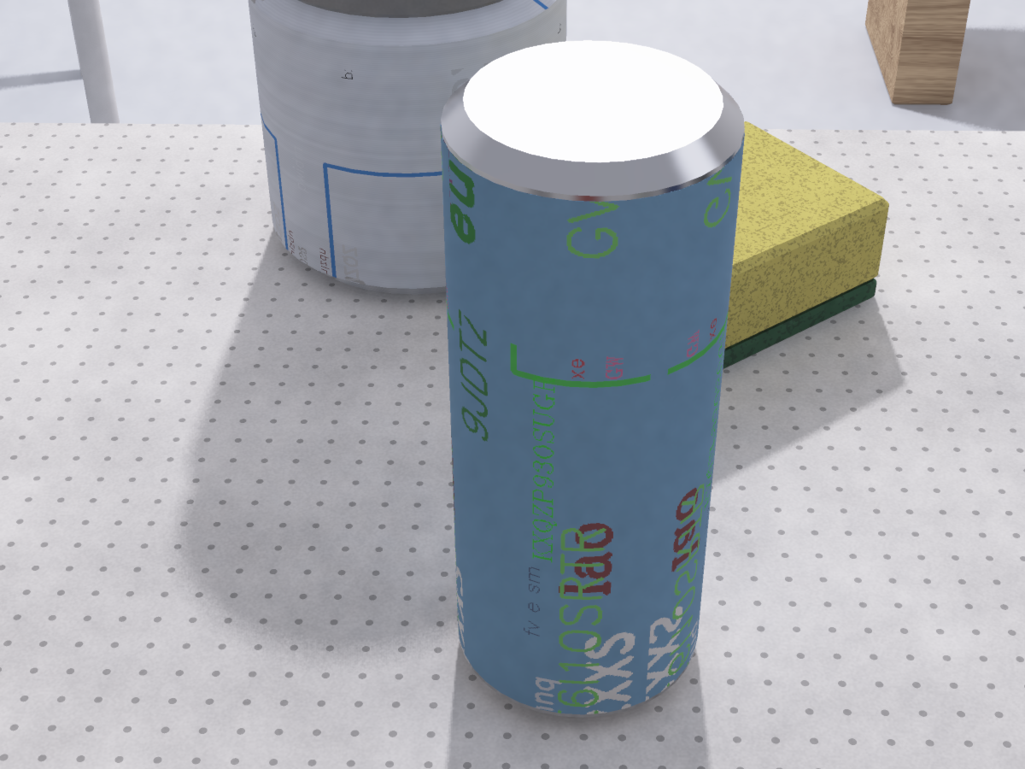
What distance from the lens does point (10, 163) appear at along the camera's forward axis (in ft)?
1.747

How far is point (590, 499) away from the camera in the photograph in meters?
0.301

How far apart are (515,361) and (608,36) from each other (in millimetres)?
1839

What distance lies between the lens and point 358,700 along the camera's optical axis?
0.348m

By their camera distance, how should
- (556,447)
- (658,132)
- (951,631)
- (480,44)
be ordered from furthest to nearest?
(480,44)
(951,631)
(556,447)
(658,132)

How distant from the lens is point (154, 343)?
1.483ft

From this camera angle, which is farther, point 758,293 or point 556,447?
point 758,293

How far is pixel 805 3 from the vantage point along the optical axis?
214.3 cm

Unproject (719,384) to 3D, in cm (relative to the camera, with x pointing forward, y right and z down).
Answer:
(30.9, 4.0, 0.0)

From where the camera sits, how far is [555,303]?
276mm

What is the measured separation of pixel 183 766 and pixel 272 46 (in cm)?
19.8

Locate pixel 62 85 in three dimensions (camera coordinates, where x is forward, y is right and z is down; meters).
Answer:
(1.966, -0.546, -0.364)

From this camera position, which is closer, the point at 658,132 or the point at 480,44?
the point at 658,132

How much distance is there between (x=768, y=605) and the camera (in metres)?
0.370

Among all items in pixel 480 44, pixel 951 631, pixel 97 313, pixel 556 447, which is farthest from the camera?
pixel 97 313

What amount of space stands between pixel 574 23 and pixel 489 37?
1720 millimetres

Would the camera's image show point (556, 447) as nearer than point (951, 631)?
Yes

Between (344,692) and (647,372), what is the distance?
111 mm

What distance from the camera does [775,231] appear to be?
436 mm

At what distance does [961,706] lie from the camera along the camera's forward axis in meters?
0.346

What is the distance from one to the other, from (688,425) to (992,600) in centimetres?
11.2

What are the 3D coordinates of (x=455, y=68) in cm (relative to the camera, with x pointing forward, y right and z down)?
(42.3, -1.5, -8.3)

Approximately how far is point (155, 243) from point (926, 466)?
0.238m
